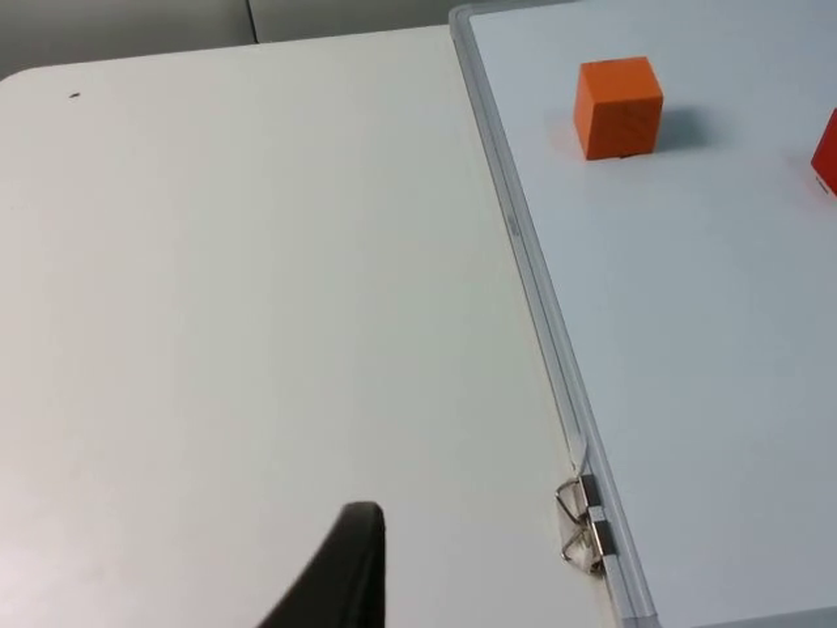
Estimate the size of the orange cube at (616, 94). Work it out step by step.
Physical span ≈ 6.7 cm
Endpoints: (613, 60), (623, 156)
Apparent span = √((623 − 613)² + (156 − 60)²) = 97 px
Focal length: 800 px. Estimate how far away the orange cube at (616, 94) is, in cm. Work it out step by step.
Depth = focal length × physical span ÷ apparent span = 800 × 6.7 ÷ 97 = 55.3 cm
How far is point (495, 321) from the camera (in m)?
0.51
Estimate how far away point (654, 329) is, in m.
0.49
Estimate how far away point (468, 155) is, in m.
0.62
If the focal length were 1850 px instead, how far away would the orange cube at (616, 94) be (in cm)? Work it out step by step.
Depth = focal length × physical span ÷ apparent span = 1850 × 6.7 ÷ 97 = 127.8 cm
